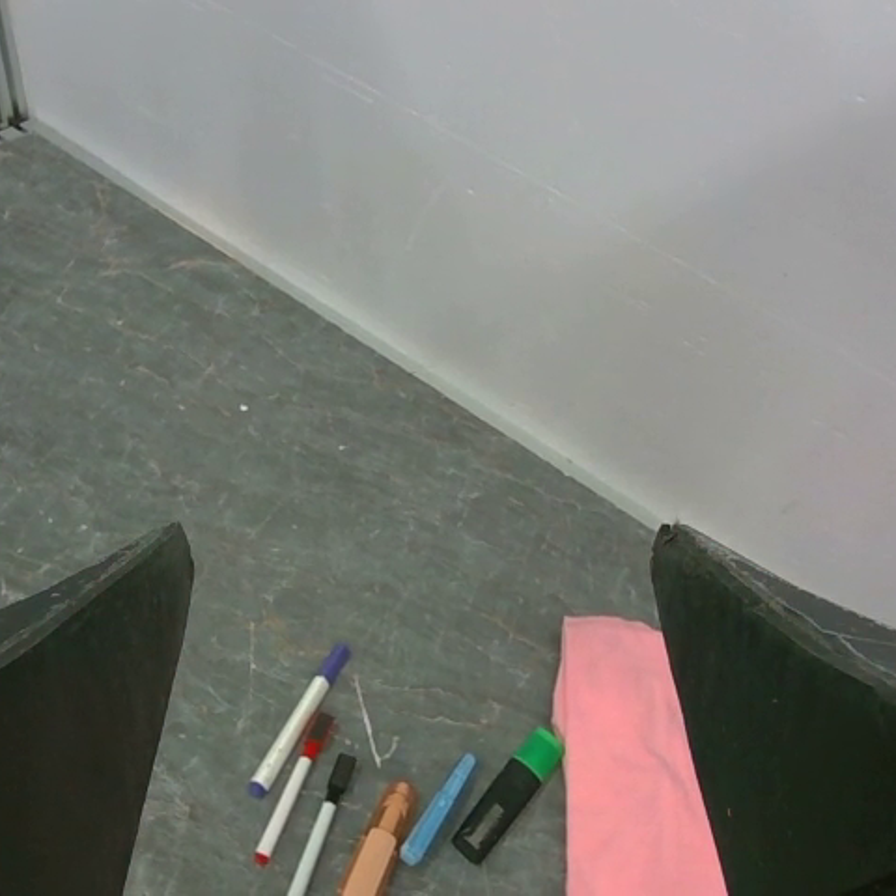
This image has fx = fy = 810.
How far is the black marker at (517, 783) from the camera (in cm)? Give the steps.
Actual size ≈ 10.5 cm
Edges: (462, 853), (555, 736)
Apparent size = √((555 − 462)² + (853 − 736)²) = 149 px
Distance = focal length × actual size ÷ apparent size = 810 × 10.5 ÷ 149 = 57.1 cm
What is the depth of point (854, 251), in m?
0.545
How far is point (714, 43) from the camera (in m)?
0.520
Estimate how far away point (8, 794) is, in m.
0.085
